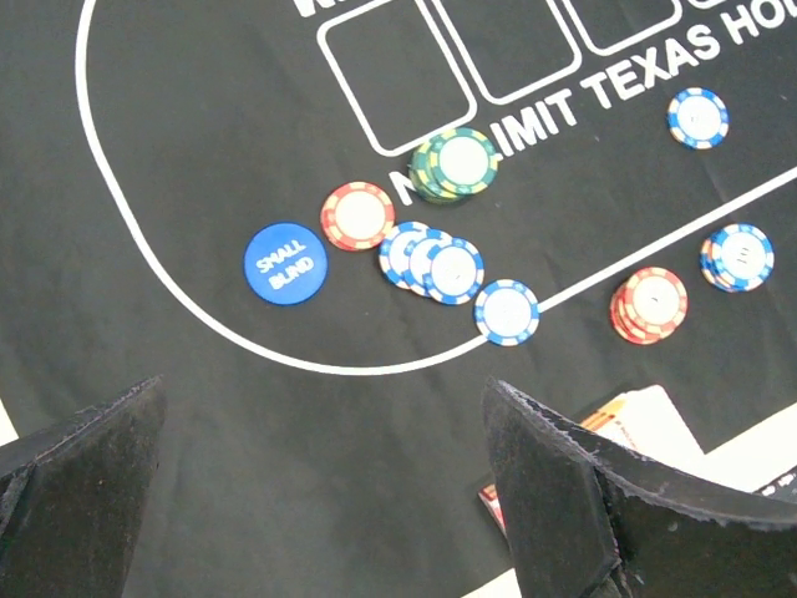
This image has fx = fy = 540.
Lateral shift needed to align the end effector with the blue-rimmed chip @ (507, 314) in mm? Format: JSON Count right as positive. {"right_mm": 102}
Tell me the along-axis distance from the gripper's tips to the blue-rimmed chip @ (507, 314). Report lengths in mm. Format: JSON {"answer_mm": 130}
